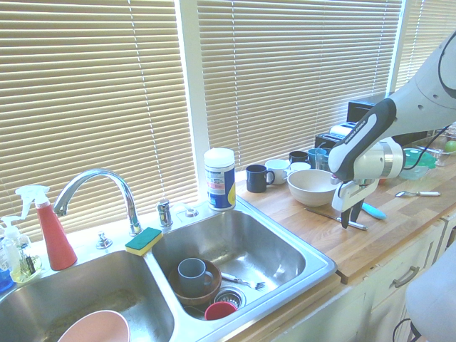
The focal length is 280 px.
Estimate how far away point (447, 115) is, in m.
0.479
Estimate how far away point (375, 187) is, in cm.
89.6
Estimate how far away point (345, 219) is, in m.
0.869
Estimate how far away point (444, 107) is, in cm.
46.7
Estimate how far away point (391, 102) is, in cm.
53.4
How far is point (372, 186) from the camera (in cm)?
87.9
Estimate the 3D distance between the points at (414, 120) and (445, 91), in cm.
7.2
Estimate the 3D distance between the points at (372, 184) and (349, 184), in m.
0.128
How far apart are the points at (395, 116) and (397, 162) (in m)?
0.187
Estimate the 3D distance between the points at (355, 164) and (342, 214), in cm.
25.9
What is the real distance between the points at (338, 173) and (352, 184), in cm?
14.5
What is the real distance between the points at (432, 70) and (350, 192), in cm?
40.7
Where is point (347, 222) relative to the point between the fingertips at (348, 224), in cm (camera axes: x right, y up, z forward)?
-2.2, 1.2, -4.1
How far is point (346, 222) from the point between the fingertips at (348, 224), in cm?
5.3
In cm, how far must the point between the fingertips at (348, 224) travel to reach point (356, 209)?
5.5
